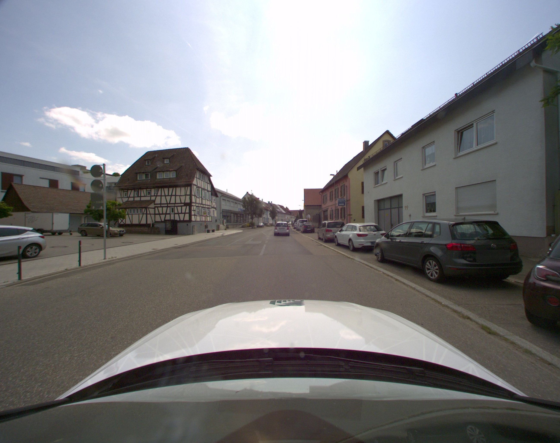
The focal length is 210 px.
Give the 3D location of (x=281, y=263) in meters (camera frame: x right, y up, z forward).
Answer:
(-0.07, -1.51, 7.39)

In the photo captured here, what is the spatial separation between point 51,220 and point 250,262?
27.2 m

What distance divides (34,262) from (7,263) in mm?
718

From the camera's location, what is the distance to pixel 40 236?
9.85 meters

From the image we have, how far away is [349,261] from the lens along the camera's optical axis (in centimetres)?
795

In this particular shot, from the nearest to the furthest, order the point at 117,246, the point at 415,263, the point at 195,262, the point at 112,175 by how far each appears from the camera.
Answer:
1. the point at 415,263
2. the point at 195,262
3. the point at 117,246
4. the point at 112,175

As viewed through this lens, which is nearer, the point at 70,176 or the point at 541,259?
the point at 541,259

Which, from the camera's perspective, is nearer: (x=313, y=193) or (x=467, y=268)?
(x=467, y=268)

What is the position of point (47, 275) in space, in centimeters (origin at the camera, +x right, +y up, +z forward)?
(-761, -174, 674)

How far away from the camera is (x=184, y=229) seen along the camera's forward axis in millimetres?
27114

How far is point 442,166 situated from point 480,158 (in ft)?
7.23

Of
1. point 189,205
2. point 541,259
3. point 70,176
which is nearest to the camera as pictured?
point 541,259

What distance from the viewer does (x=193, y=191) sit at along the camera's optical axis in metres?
27.5

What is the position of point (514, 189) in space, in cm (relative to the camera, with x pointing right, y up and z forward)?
(891, 117, 810)

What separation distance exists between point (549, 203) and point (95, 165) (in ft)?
59.8

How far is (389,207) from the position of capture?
57.8 feet

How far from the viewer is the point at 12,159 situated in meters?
34.9

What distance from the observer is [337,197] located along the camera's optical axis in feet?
104

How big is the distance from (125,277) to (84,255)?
6.60 m

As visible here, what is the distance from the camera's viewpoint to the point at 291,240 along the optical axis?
1764cm

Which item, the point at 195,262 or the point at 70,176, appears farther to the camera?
the point at 70,176

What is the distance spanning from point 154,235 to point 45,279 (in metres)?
19.6

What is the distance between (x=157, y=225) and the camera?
27.8 meters
